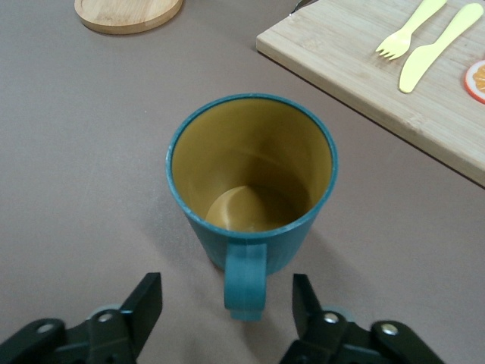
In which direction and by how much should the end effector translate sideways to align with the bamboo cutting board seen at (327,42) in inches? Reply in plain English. Measured left/right from the fingertips, the bamboo cutting board seen at (327,42) sits 3.9in to the right.
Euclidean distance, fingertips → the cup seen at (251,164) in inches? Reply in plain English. From the fingertips, the distance to the cup seen at (251,164) comes to 3.6in.
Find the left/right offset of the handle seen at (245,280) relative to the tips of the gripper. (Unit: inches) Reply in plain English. Lining my fingers up with the handle seen at (245,280) takes a sideways move of 0.4in to the right.
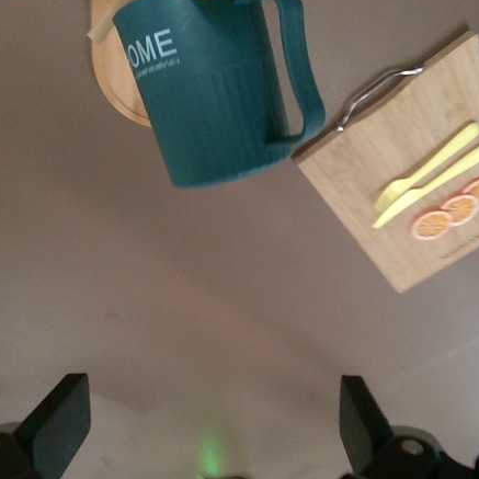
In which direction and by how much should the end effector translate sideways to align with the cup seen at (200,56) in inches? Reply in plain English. Measured left/right from the fingertips, the cup seen at (200,56) sits 0.4in to the left.
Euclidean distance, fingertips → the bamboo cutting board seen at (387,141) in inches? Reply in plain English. From the fingertips, the distance to the bamboo cutting board seen at (387,141) comes to 17.4in.
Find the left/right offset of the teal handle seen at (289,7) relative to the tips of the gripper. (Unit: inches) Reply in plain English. Lining my fingers up with the teal handle seen at (289,7) takes a sideways move of 1.3in to the right.
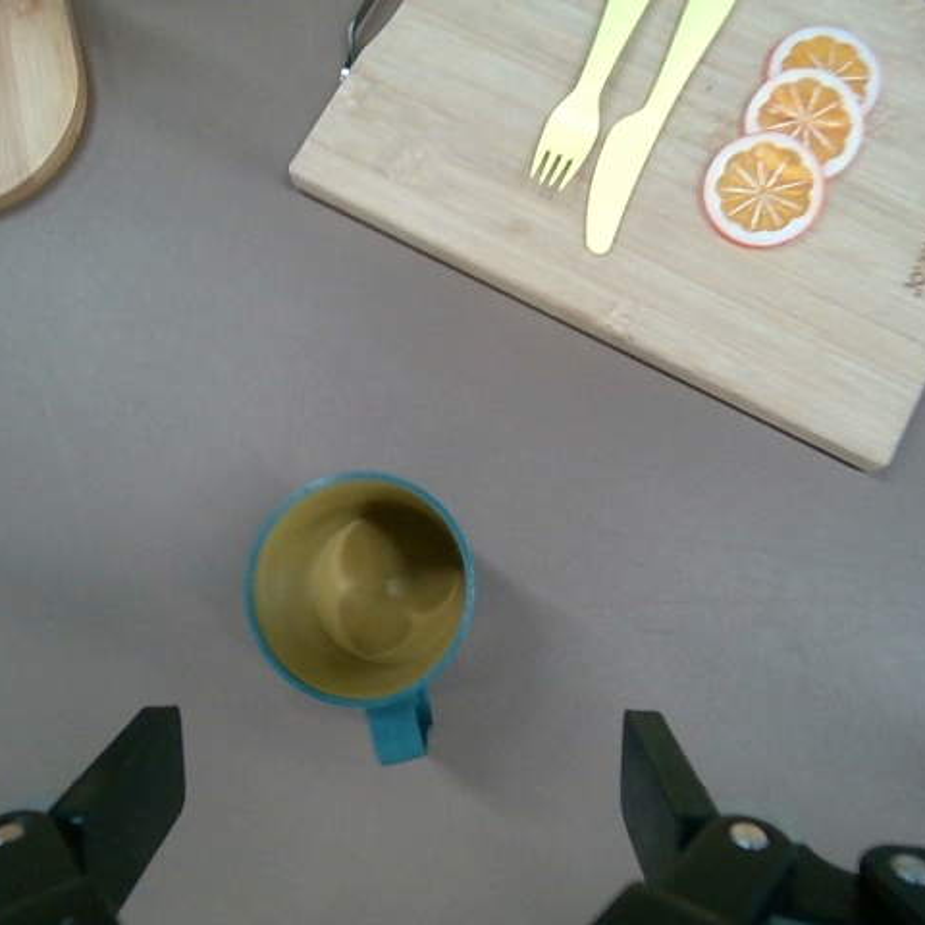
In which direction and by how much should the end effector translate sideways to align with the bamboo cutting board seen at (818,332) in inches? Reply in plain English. Measured left/right from the fingertips, the bamboo cutting board seen at (818,332) sits 7.4in to the right.
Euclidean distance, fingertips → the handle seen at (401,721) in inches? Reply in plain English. From the fingertips, the distance to the handle seen at (401,721) comes to 4.2in.
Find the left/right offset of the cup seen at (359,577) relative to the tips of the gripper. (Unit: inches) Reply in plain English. Lining my fingers up with the cup seen at (359,577) takes a sideways move of 1.3in to the left.
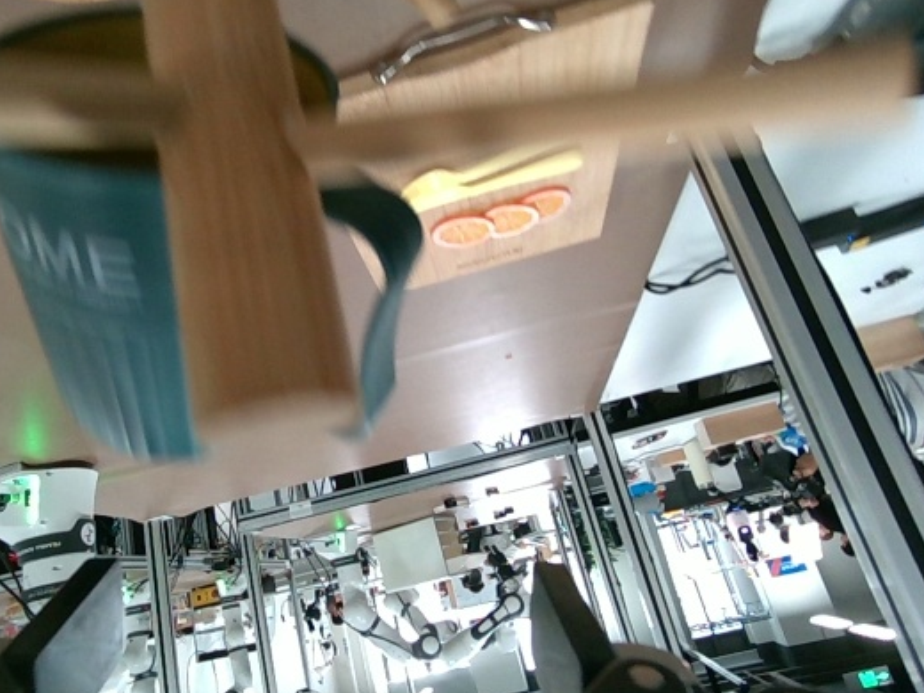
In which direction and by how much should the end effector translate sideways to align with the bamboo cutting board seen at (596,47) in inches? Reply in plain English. Measured left/right from the fingertips, the bamboo cutting board seen at (596,47) sits 6.2in to the right.
